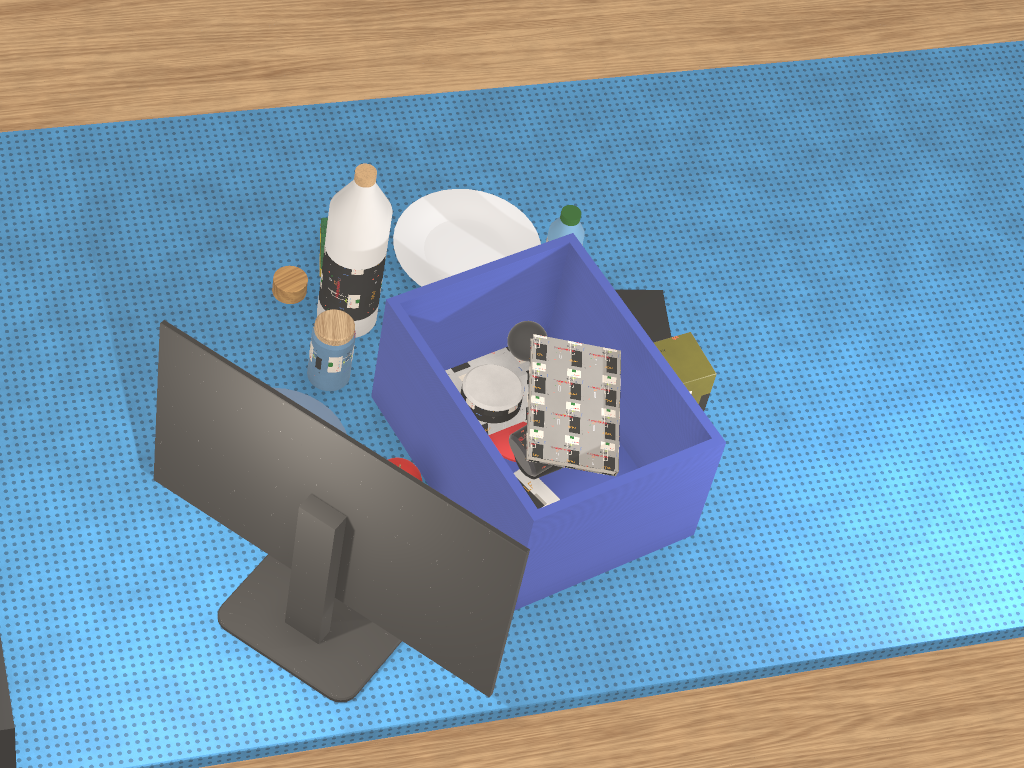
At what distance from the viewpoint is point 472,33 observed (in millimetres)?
5326

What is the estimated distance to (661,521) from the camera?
3365mm

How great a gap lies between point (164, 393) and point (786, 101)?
1.340 metres

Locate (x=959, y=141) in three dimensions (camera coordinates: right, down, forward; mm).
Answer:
(726, -394, 4003)

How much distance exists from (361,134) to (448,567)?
1044mm

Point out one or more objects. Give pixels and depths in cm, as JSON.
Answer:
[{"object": "monitor", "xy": [329, 533], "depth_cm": 305.2}, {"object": "bottle", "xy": [356, 250], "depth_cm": 342.8}]

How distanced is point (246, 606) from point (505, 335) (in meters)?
0.579

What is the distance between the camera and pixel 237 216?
3694 mm

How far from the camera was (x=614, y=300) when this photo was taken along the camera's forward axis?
3.406 m

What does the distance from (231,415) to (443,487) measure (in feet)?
1.431

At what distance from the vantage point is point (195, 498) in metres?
3.242

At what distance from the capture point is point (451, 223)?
3.739m

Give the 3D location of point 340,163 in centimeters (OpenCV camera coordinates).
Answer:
(-26.3, -33.9, 378.8)

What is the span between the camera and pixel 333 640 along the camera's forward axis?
10.687 feet

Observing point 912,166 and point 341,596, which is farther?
point 912,166

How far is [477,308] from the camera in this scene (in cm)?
346.5

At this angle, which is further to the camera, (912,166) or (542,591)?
(912,166)

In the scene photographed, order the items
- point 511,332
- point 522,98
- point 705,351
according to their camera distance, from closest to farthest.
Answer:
point 511,332, point 705,351, point 522,98
